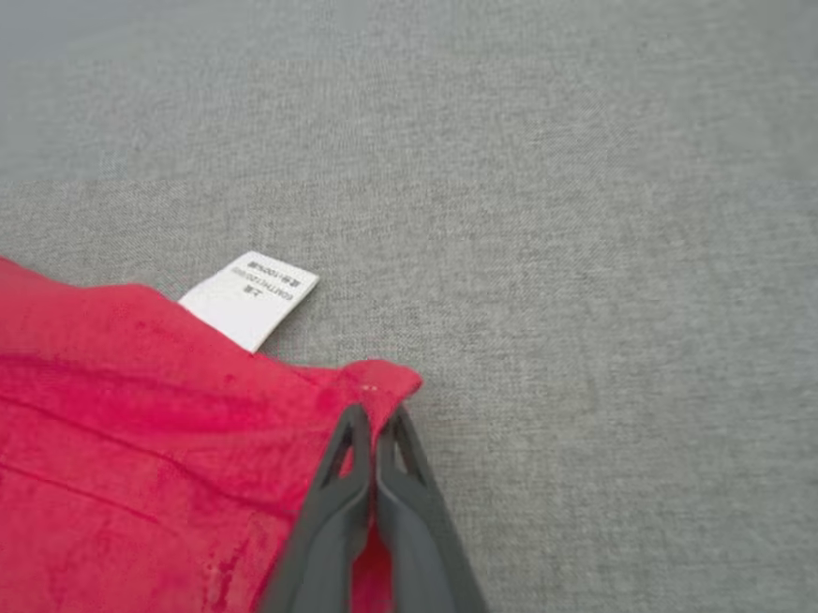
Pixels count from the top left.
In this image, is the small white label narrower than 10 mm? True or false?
False.
